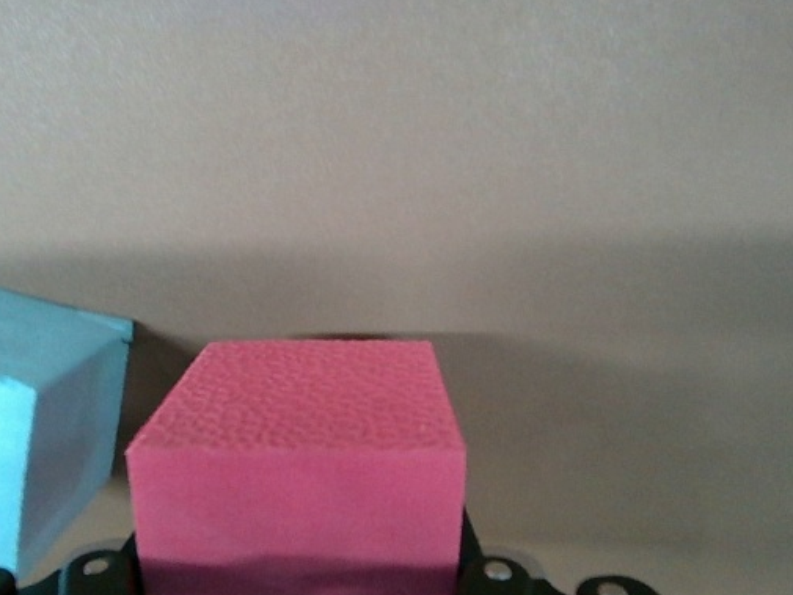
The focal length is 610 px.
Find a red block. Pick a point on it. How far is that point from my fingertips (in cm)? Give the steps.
Where the fingertips would meet: pixel (313, 528), depth ≈ 16.4 cm
Red block: pixel (296, 471), depth ≈ 11.0 cm
Forward = object depth - fingertip depth = 11.0 - 16.4 = -5.4 cm
Right of the fingertips ≈ 0.0 cm
Down from the fingertips ≈ -3.1 cm
Total distance = sqrt(forward^2 + right^2 + down^2) = sqrt((-5.4)^2 + 0.0^2 + (-3.1)^2) = 6.2 cm
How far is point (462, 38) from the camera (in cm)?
17.2
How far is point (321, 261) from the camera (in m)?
0.189
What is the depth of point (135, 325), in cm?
19.9
